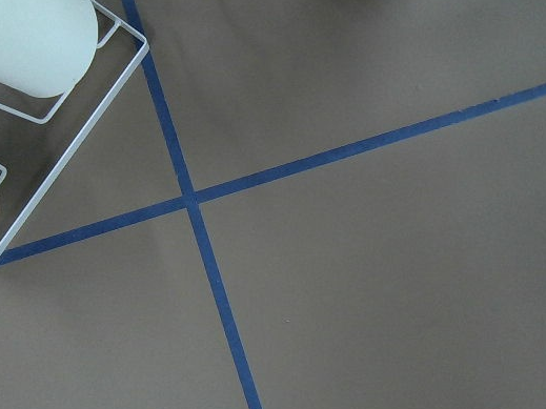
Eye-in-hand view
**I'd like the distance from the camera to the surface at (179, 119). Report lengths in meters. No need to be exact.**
0.39m.

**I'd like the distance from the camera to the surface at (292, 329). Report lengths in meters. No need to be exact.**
0.39m.

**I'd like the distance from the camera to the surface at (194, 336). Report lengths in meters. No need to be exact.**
0.38m.

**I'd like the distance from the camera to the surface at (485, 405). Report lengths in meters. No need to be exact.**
0.40m.

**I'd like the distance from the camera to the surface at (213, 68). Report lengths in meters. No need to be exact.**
0.39m.

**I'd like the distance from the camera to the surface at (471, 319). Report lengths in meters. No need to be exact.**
0.40m.

